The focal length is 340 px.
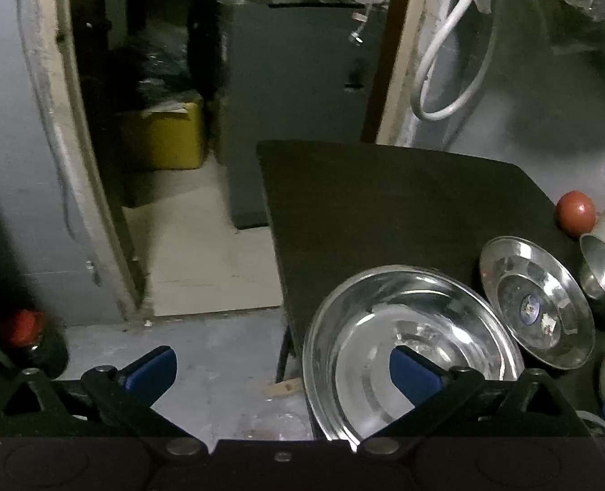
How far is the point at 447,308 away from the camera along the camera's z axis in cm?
23.6

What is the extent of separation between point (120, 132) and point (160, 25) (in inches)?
23.71

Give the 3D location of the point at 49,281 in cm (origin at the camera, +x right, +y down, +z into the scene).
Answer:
(-73.6, 9.6, 77.2)

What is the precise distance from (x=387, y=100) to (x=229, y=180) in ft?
2.17

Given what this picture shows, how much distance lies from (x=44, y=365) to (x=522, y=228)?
117.6 cm

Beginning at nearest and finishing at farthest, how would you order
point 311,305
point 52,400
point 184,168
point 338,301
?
point 52,400 < point 338,301 < point 311,305 < point 184,168

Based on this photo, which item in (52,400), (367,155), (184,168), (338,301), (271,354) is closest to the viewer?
(52,400)

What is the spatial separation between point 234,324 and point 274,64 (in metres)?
0.83

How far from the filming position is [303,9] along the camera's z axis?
767 mm

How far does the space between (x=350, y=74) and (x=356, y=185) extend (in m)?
0.75

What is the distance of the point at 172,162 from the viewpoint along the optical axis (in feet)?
5.10

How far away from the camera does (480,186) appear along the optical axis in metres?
0.43

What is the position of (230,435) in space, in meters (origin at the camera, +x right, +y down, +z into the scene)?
(-0.193, 0.519, 0.799)

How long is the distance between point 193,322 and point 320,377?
0.95 m

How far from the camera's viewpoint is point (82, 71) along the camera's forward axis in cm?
52.0

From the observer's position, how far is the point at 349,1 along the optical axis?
79.1 cm

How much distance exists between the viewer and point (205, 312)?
1.07 metres

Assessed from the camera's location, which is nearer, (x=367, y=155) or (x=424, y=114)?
(x=367, y=155)

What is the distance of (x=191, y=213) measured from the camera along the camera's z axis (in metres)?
1.40

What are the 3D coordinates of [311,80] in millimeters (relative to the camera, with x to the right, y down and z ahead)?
(34, -509, 945)

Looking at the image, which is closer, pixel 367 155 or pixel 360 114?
pixel 367 155

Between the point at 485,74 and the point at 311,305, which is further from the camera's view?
the point at 485,74

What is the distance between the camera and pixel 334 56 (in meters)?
0.89
